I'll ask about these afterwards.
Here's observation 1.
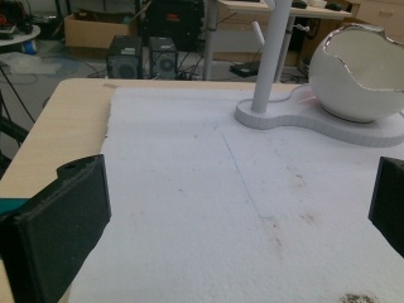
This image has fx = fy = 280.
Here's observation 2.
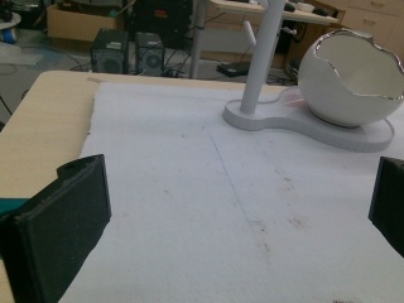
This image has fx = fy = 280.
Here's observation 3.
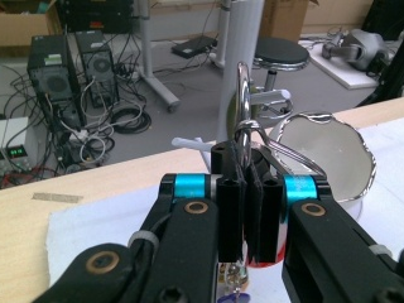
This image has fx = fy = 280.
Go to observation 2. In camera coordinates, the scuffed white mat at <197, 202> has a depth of 230 mm.
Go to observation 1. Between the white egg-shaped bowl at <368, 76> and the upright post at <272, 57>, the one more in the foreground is the upright post.
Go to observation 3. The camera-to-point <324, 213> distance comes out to 68 mm.
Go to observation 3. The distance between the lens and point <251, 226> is 86 mm.
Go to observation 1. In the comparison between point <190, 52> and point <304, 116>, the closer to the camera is point <304, 116>.
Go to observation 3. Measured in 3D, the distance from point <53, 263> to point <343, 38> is 2729 mm.
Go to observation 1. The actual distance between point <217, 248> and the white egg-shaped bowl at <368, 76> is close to 348 mm.
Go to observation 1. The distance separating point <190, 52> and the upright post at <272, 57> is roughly 2553 mm.
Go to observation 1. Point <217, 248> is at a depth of 199 mm.
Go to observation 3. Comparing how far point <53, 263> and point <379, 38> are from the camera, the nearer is point <53, 263>.
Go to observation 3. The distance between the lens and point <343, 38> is 2353 mm.
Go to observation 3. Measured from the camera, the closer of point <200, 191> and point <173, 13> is point <200, 191>.
